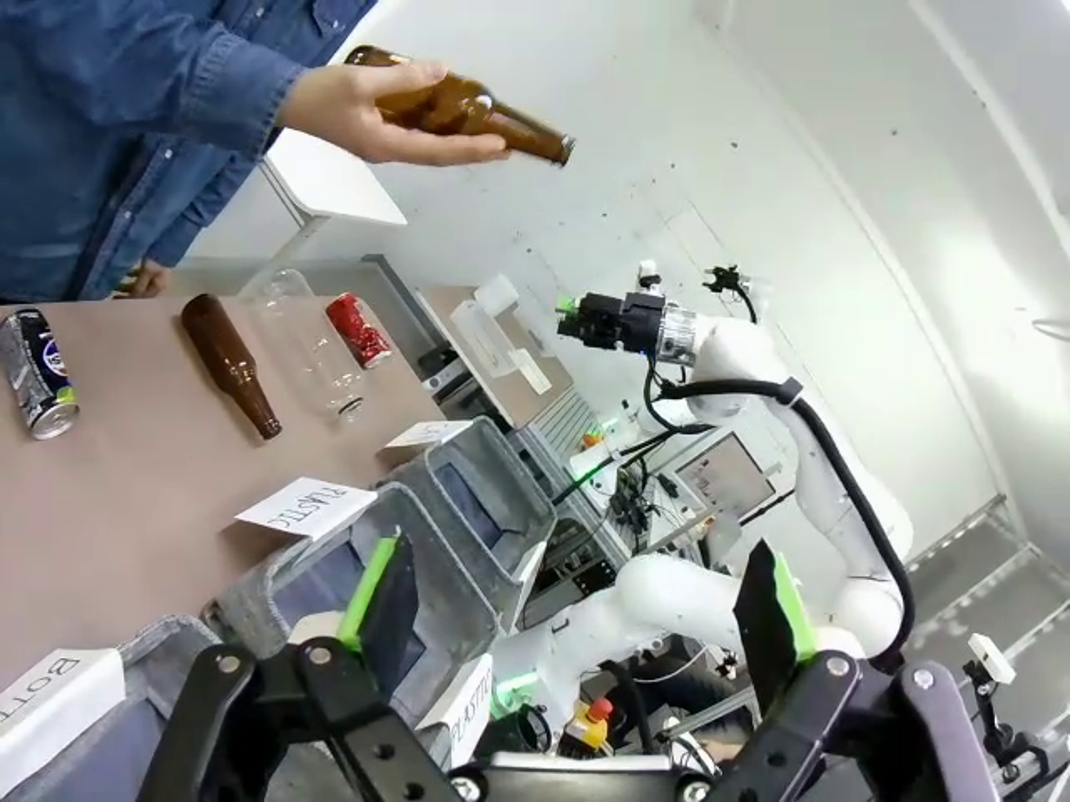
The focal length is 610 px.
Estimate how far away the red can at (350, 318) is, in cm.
105.1
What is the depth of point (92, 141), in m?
0.42
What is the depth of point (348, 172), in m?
1.51
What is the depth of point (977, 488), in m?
2.85
